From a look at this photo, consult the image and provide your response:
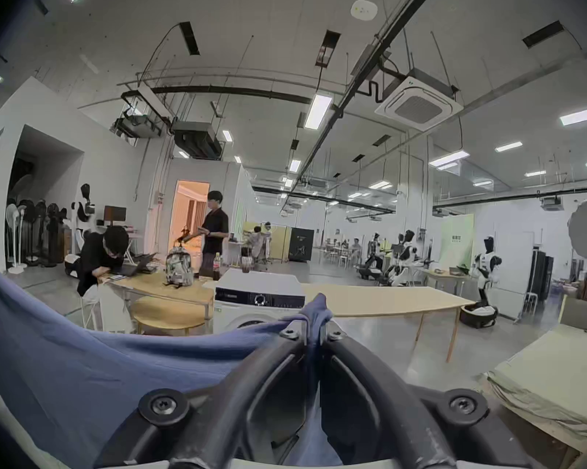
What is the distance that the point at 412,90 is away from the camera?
6.641ft

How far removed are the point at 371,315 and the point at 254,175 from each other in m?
8.250

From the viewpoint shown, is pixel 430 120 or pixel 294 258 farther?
pixel 294 258

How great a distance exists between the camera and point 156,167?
508.3 cm

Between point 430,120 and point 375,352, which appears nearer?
point 375,352

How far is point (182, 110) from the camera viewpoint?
5.086 meters

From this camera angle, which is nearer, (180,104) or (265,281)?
(265,281)

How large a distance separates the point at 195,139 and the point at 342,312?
5.414m

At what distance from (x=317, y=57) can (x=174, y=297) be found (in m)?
5.050

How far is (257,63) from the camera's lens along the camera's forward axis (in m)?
3.729

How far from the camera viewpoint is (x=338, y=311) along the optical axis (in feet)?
4.438

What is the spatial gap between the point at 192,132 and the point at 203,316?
15.609 feet

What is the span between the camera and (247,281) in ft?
4.830

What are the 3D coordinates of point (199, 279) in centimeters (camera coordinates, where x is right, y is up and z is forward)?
(-80.7, -37.8, 163.5)

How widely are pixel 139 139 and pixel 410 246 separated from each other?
7.854 metres

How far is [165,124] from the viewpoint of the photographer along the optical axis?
4.910 m

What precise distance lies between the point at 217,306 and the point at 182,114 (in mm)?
6412

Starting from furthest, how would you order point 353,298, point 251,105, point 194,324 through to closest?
point 251,105 > point 353,298 > point 194,324

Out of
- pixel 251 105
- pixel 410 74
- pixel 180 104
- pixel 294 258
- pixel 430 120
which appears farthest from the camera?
pixel 294 258

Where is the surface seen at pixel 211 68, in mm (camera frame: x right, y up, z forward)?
(-2006, 3815, 3590)

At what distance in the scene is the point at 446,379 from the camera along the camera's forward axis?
4.430 feet

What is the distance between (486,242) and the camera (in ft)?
8.302

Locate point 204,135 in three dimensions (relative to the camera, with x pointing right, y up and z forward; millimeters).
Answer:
(-2334, 2506, 4643)
